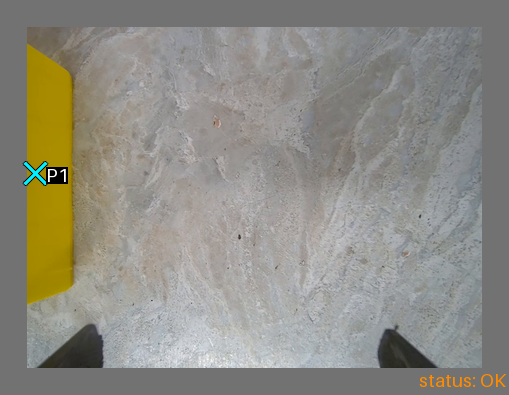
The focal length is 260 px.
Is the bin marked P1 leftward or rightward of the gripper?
I'm going with left.
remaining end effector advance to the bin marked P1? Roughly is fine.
Looks like 157 mm.
